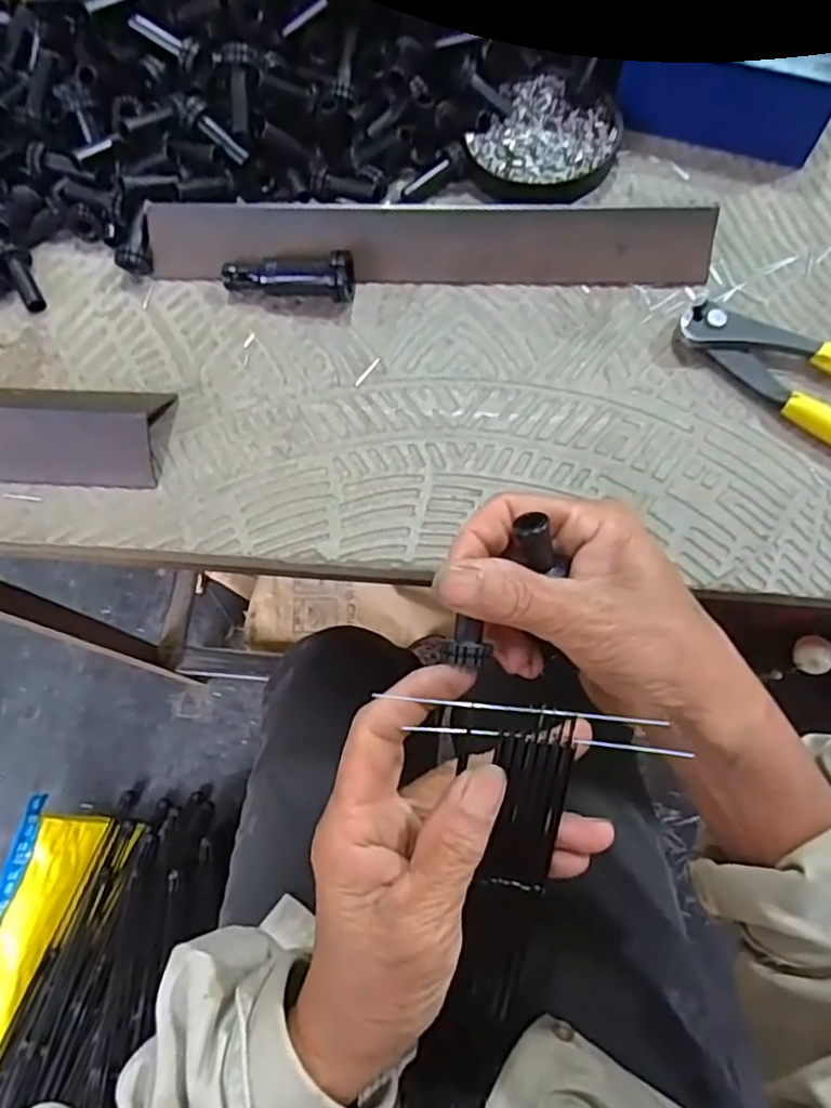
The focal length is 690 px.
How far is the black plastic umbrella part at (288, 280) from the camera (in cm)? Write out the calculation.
Endpoints: (221, 278), (355, 278)
Real span ≈ 6.8 cm
Apparent span = 355 − 221 = 134 px
Distance = focal length × real span ÷ apparent span = 690 × 6.8 ÷ 134 = 35.0 cm
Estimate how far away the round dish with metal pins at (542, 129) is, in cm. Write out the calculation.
Endpoints: (464, 139), (621, 139)
Real span ≈ 8.5 cm
Apparent span = 621 − 464 = 157 px
Distance = focal length × real span ÷ apparent span = 690 × 8.5 ÷ 157 = 37.4 cm
